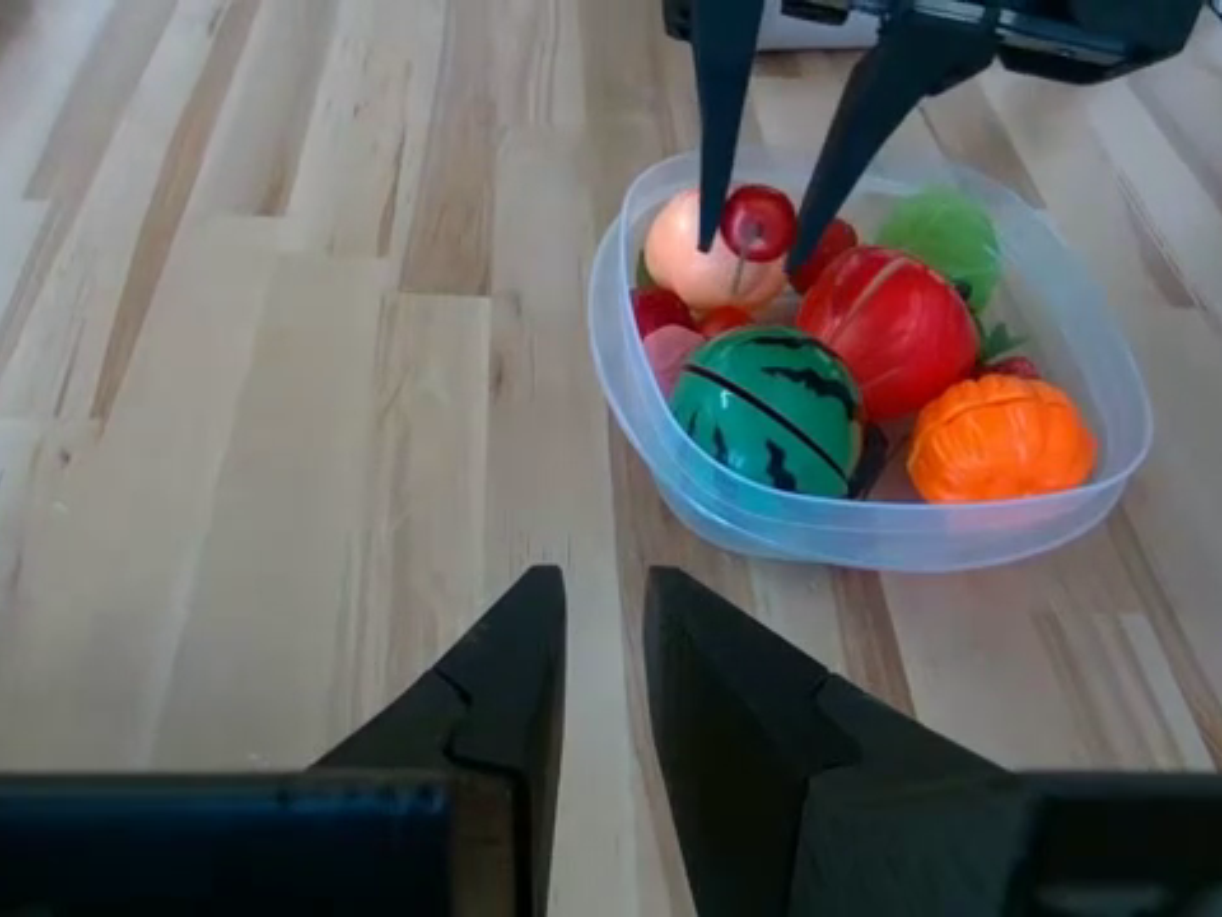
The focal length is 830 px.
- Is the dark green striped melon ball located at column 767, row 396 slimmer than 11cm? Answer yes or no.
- Yes.
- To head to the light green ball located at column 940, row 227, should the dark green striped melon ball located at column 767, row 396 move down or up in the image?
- Up.
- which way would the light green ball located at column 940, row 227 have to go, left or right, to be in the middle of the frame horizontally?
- Left.
